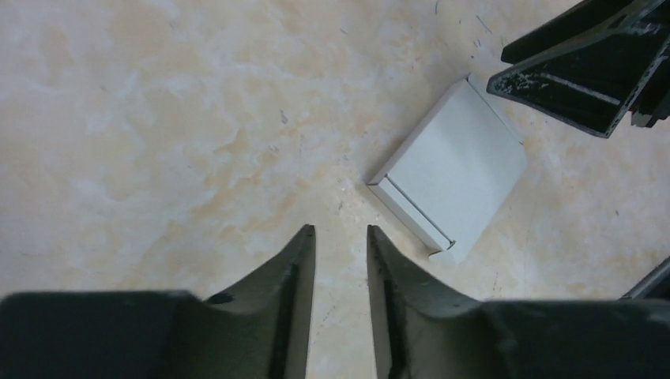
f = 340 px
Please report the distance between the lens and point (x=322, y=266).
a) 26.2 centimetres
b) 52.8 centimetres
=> a
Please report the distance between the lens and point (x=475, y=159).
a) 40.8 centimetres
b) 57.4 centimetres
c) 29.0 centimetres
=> c
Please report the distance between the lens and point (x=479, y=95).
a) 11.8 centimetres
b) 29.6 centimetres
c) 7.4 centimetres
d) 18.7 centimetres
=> b
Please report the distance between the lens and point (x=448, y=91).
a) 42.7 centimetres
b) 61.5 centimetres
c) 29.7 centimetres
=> c
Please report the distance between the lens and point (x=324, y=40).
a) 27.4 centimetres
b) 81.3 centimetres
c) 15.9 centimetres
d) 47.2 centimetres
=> a
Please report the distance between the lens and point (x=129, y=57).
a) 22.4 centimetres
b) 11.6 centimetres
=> a
